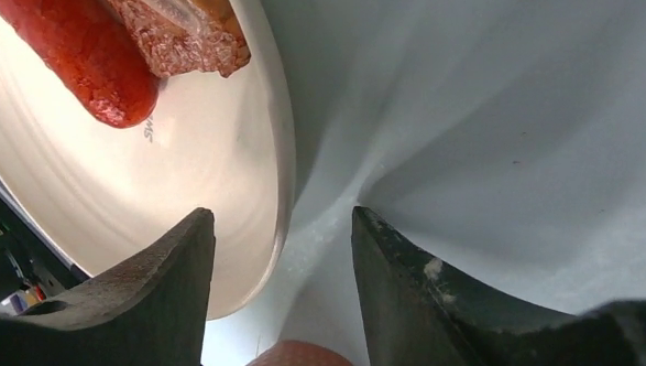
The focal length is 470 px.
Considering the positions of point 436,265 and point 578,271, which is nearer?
point 436,265

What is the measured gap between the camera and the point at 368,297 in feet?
0.396

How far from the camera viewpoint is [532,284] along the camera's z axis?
134mm

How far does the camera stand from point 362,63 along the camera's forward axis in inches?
4.96

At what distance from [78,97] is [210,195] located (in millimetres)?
60

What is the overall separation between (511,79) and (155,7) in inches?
3.73

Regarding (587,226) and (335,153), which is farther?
(335,153)

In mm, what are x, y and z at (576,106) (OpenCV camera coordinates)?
(54, -17, 106)

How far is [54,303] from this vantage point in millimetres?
74

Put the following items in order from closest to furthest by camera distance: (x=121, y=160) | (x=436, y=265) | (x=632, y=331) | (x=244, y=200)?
(x=632, y=331)
(x=436, y=265)
(x=244, y=200)
(x=121, y=160)

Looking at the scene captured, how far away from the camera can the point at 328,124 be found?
0.466 ft

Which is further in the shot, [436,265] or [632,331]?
[436,265]

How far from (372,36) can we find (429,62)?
0.053 feet

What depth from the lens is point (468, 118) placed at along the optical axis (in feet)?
0.392

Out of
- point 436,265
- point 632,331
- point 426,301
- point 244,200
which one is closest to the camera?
point 632,331

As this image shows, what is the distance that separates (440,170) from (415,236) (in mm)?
26

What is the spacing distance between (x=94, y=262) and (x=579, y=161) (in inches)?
8.21

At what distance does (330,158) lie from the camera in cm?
14.8

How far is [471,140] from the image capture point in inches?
4.80

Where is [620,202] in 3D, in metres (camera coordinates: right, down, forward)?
(0.066, 0.004, 0.111)

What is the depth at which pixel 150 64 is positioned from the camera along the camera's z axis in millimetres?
149

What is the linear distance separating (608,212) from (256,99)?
98 mm

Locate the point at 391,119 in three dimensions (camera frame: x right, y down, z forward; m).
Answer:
(0.018, -0.017, 0.130)
